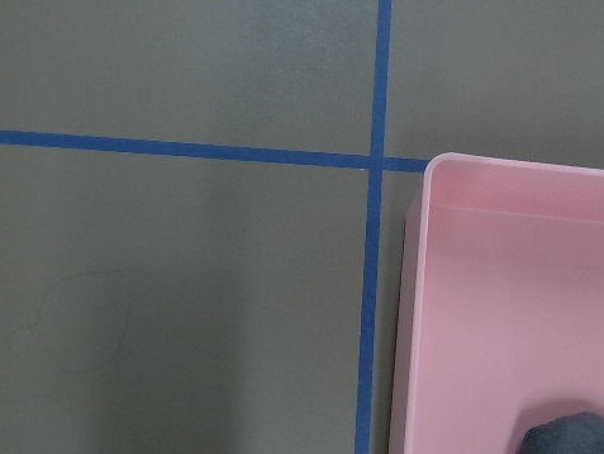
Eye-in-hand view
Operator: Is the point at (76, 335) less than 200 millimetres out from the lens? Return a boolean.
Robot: false
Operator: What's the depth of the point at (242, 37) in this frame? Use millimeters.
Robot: roughly 445 millimetres
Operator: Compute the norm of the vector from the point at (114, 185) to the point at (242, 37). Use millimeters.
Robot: roughly 146 millimetres
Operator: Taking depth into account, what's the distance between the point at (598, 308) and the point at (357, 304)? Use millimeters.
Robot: roughly 175 millimetres
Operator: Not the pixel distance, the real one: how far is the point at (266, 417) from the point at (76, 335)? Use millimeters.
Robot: roughly 144 millimetres
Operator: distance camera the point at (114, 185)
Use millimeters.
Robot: roughly 430 millimetres
